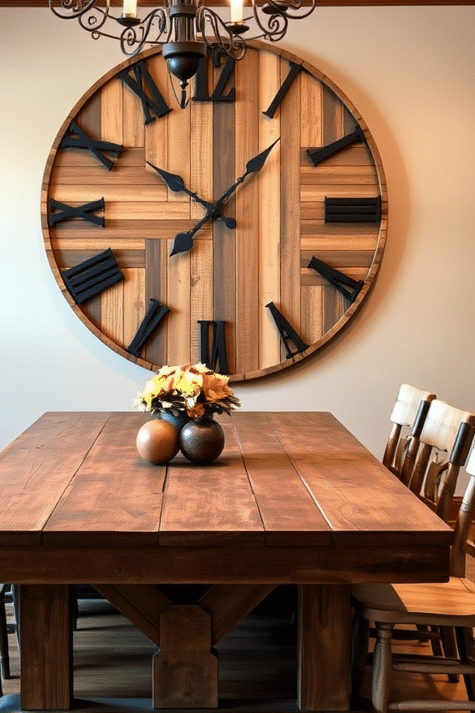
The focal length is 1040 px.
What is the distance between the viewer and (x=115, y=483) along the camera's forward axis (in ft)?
8.66

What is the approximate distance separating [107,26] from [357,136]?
1284 mm

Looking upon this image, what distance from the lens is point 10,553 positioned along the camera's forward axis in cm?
217

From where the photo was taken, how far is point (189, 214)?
492cm

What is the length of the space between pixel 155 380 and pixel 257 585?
2.28 ft

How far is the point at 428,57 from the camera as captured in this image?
498 cm

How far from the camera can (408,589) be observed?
9.02 feet

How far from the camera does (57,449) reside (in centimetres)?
318

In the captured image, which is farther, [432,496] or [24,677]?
[432,496]

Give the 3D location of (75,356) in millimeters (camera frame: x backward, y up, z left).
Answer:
(-4966, 2, 774)

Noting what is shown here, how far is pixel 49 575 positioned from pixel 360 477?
3.15 feet

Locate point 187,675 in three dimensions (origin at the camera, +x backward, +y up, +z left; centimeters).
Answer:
(-245, -74, 12)

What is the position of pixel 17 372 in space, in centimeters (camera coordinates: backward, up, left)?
(-496, -8, 106)

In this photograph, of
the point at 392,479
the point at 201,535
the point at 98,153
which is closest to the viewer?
the point at 201,535

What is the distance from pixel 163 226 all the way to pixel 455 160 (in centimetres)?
142

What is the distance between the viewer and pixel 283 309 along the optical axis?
4942 mm

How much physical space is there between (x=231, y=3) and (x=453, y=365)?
2587mm

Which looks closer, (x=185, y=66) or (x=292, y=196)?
(x=185, y=66)

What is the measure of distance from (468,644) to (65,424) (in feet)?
5.33

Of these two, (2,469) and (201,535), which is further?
(2,469)

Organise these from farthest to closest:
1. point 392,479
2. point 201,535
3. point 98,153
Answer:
point 98,153
point 392,479
point 201,535

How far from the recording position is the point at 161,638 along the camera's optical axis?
2.45 meters

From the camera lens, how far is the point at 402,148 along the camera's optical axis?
4.99 metres
